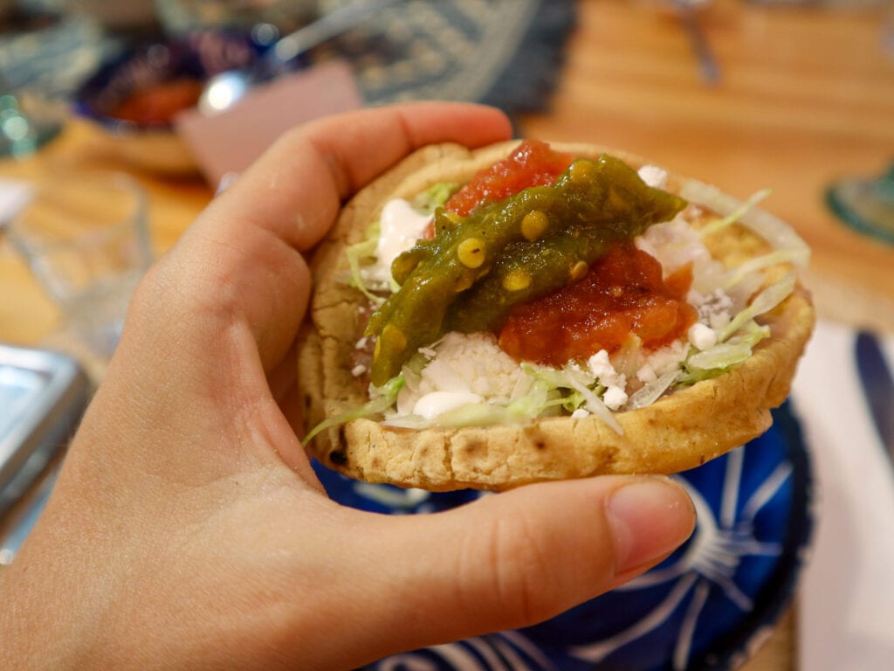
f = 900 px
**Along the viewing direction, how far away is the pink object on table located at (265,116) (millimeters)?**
From the lens, the pink object on table located at (265,116) is about 378 mm away.

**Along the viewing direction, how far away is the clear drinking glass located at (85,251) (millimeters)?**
From the lens, the clear drinking glass located at (85,251) is about 367 mm away.

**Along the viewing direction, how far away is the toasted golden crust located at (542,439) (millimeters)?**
From the lens, the toasted golden crust located at (542,439) is about 203 mm away.

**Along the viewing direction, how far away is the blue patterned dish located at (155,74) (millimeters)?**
From the lens, the blue patterned dish located at (155,74) is about 465 mm away.

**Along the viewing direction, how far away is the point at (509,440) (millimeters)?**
From the lens, the point at (509,440) is about 204 mm away.

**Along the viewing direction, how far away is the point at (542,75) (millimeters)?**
From the lens, the point at (542,75) is about 489 mm away.

